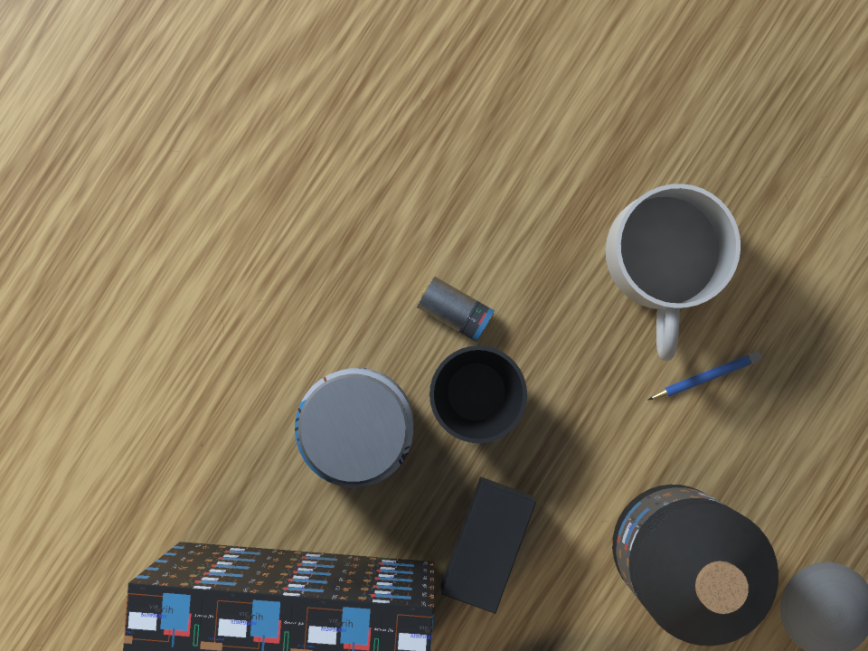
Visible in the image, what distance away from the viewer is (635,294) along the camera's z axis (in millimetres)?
1719

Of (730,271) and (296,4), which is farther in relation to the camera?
(296,4)

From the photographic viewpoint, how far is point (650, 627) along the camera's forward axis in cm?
179.4

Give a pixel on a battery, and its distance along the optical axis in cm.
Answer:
(455,308), 176.9 cm

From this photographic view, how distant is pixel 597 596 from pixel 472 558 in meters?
0.119

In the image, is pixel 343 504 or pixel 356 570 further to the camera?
pixel 343 504

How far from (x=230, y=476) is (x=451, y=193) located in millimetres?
260

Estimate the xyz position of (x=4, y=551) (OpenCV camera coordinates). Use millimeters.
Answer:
(-310, 163, 1794)

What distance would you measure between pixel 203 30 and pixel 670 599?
559 mm

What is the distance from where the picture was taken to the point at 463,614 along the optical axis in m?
1.794

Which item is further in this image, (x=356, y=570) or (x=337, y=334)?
(x=337, y=334)

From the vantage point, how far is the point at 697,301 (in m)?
1.687

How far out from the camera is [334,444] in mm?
1693

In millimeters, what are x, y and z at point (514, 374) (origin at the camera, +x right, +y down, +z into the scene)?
(56, 34, 1728)

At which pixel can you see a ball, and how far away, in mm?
[825,608], 1728 mm

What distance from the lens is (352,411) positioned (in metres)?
1.693

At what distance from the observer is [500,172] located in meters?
1.795

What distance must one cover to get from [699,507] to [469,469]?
27.3 cm

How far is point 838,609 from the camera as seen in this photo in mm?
1727
